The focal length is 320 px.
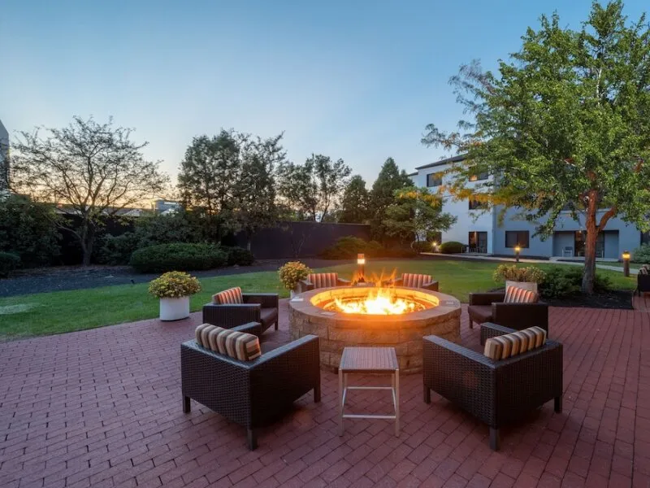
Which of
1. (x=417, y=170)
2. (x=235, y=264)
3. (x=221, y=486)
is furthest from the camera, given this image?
(x=417, y=170)

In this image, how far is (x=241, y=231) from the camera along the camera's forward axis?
1895 centimetres

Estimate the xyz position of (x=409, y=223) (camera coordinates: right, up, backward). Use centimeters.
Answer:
(626, 153, -2370)

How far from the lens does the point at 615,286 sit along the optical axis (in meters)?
9.99

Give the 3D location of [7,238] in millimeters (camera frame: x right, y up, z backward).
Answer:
(-13444, 224, -13633)

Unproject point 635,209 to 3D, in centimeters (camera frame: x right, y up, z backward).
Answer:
(655, 73, -678)

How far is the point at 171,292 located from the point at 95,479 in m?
4.70

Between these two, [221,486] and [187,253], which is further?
[187,253]

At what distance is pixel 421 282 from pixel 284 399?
16.4 ft

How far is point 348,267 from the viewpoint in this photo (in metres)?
17.0

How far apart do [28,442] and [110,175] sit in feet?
51.0

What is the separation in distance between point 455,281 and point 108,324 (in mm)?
10543

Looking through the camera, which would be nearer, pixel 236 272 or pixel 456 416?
pixel 456 416

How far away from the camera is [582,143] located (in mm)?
6430

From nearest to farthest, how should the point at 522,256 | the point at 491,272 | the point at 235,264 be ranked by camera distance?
1. the point at 491,272
2. the point at 235,264
3. the point at 522,256

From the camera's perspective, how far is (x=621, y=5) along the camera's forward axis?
7.38 meters

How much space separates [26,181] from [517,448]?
18755 mm

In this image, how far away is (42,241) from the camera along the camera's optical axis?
557 inches

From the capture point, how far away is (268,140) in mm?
18453

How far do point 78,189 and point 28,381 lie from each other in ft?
45.5

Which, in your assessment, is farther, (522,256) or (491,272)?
(522,256)

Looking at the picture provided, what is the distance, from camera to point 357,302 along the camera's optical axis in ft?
19.9

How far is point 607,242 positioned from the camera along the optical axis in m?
20.6
